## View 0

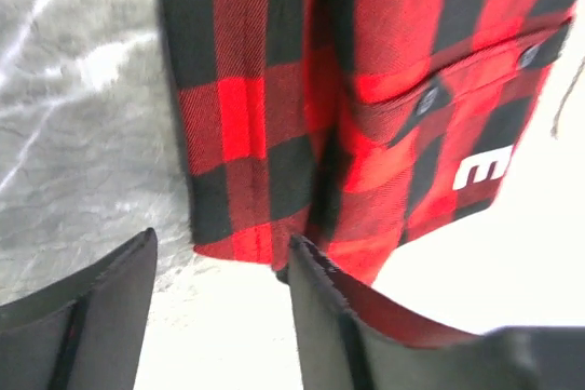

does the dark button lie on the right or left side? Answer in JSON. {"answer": "right"}
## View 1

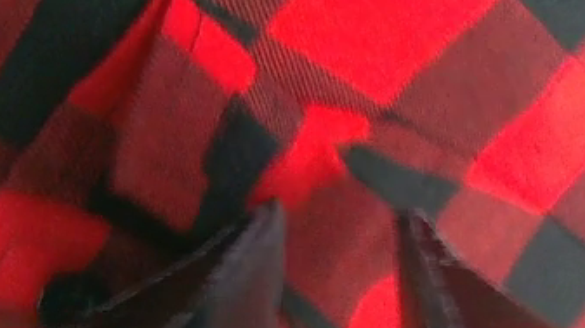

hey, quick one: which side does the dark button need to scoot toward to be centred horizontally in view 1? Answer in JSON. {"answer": "right"}
